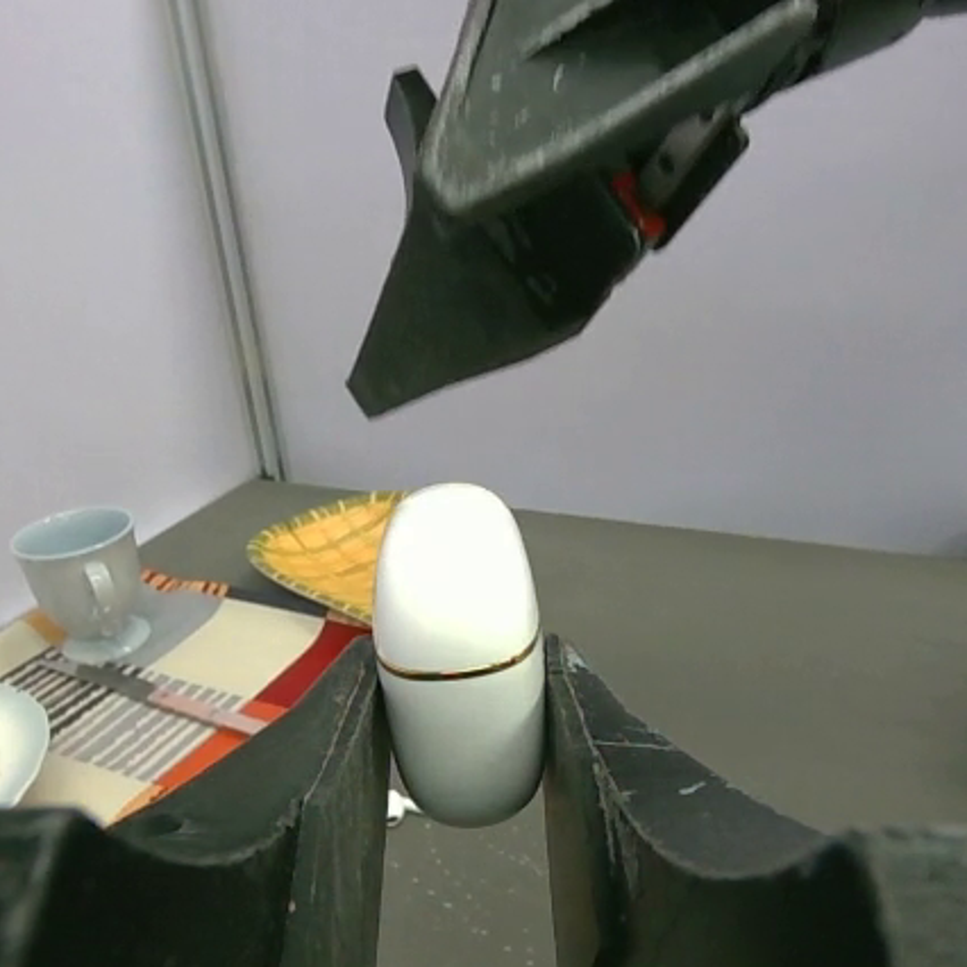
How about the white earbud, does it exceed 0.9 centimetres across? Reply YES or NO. YES
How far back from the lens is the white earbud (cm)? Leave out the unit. 11.2
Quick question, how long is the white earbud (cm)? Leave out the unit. 4.8
